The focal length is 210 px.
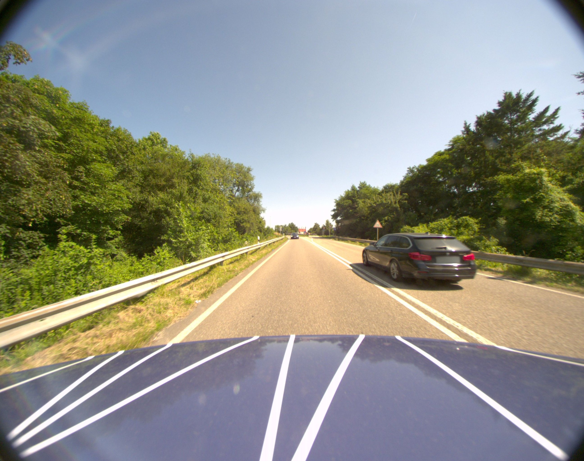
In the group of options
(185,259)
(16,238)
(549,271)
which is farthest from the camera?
(185,259)

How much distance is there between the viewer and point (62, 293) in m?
5.35

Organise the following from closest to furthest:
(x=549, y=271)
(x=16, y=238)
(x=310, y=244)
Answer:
(x=549, y=271)
(x=16, y=238)
(x=310, y=244)

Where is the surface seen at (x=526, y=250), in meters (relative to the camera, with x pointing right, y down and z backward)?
(14.63, 1.12, -12.83)

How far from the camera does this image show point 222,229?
2518 centimetres

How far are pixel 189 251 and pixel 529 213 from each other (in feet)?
67.1

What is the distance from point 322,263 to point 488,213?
79.6 ft

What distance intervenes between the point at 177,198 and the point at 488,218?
98.6ft

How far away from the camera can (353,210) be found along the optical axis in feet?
136

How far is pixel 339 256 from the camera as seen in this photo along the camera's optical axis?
45.4ft

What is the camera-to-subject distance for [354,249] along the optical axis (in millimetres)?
19648

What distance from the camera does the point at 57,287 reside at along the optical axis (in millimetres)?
5382

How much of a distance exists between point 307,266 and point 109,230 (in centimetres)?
1220

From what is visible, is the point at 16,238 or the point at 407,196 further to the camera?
the point at 407,196

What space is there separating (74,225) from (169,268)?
6.59 metres

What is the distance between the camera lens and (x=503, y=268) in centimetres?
382

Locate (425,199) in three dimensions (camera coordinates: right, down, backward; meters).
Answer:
(20.15, -5.15, -31.28)

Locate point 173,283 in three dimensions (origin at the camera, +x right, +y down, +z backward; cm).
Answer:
(-300, 128, -514)

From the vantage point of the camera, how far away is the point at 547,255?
12603mm

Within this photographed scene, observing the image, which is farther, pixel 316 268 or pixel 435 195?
pixel 435 195

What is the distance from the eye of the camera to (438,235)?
62.2 ft

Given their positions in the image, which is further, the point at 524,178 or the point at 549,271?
the point at 524,178

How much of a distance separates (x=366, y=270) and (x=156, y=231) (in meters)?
15.6
